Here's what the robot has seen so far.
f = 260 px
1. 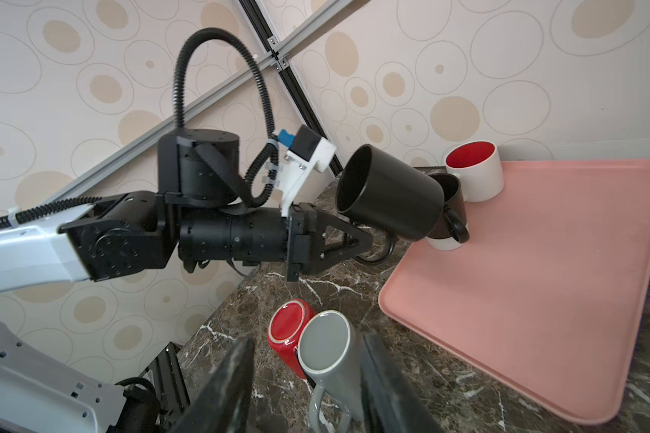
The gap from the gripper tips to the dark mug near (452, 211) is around 37.1cm.
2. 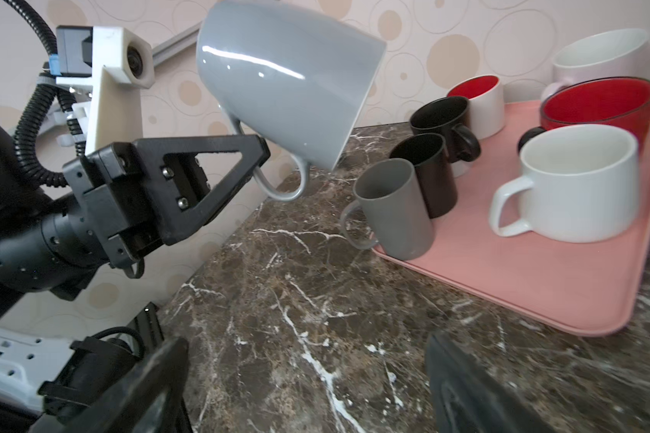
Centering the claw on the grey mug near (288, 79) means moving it 0.7cm to the left and 7.9cm up.
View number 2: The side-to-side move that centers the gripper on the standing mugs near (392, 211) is 10.9cm to the right.
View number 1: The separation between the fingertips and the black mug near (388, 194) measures 18.9cm.
